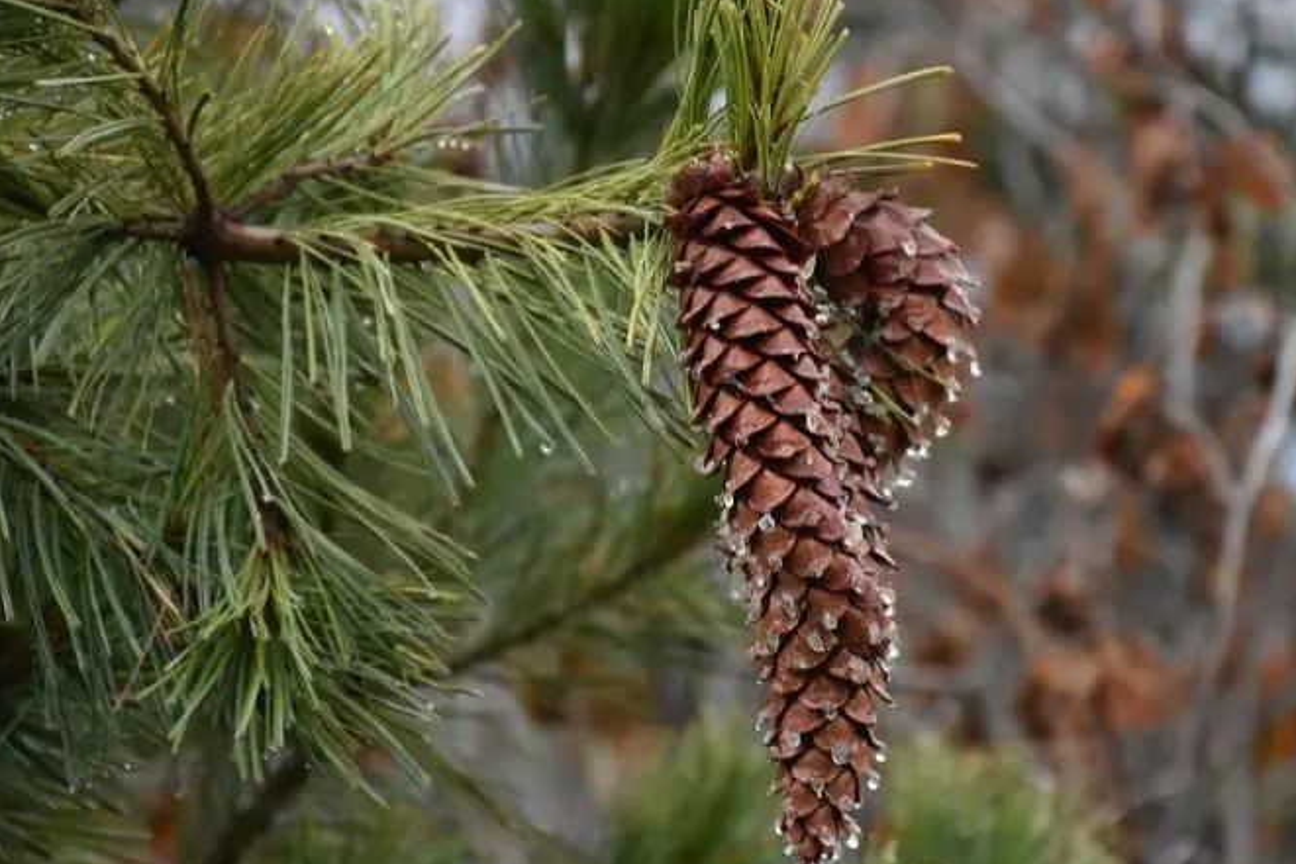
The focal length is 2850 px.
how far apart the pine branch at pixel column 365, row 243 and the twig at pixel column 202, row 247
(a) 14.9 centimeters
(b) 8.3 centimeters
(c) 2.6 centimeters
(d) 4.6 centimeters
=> (d) 4.6 centimeters
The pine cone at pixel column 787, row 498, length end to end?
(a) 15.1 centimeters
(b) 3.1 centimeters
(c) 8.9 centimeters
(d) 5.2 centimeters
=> (a) 15.1 centimeters
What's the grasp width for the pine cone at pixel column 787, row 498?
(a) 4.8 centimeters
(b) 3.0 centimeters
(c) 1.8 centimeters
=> (b) 3.0 centimeters
